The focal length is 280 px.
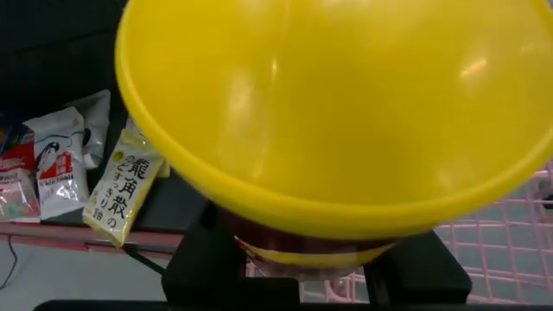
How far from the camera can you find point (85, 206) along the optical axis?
1.759 feet

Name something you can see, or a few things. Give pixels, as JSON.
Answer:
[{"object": "yellow lid", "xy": [336, 112]}]

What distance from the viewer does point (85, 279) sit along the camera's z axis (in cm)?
111.4

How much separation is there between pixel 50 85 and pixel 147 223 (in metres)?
0.39

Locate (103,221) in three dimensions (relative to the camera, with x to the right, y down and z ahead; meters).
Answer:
(-0.305, 0.117, 0.508)

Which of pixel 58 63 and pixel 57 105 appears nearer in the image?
pixel 58 63

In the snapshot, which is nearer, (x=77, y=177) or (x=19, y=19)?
(x=19, y=19)

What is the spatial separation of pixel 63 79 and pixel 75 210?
0.890ft

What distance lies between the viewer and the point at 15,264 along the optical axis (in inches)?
49.42

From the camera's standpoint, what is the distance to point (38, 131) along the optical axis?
0.61 meters

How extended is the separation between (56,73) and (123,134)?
0.18 m

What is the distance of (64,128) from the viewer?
1.931ft

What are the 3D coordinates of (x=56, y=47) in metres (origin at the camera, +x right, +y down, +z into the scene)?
(-0.376, -0.188, 0.493)

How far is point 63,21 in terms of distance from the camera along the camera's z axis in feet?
1.45

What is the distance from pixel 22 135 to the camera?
637mm

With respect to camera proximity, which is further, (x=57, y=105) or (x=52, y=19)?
(x=57, y=105)

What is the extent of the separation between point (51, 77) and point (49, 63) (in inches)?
2.11

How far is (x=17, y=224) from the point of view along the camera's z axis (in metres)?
0.62
